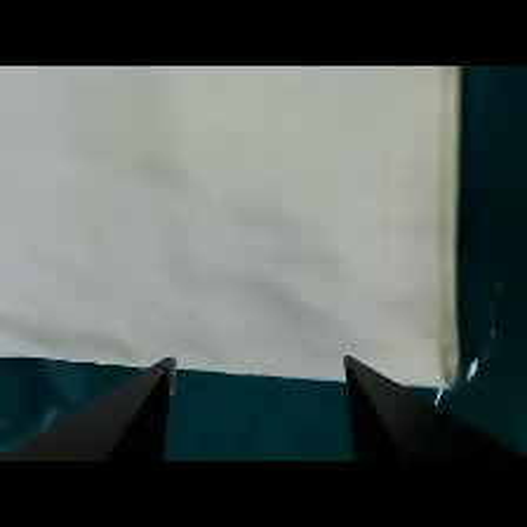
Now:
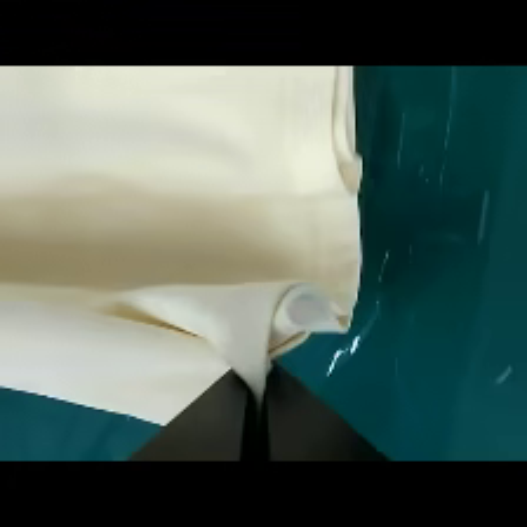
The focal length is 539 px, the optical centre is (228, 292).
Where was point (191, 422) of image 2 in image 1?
on the gripper
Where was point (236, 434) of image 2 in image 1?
on the gripper
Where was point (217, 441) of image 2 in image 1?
on the gripper
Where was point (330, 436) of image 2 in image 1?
on the gripper
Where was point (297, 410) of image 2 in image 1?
on the gripper
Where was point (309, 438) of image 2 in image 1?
on the gripper
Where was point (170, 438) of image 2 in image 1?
on the gripper
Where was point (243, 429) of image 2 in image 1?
on the gripper
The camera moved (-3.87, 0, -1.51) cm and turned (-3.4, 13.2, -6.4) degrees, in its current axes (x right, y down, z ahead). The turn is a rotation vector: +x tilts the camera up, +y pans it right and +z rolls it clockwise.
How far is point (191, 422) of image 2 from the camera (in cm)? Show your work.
In image 1: it moves with the camera, so can't triangulate
Depth ~ 11.9 cm
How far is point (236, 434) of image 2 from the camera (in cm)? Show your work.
In image 1: it moves with the camera, so can't triangulate
Depth ~ 11.6 cm
